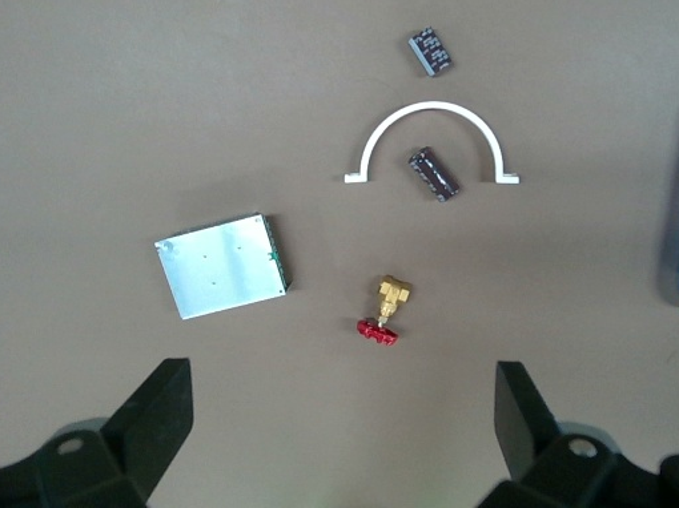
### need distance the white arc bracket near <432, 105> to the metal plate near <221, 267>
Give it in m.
0.303 metres

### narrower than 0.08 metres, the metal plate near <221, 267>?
no

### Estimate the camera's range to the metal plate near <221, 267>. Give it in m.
0.593 metres

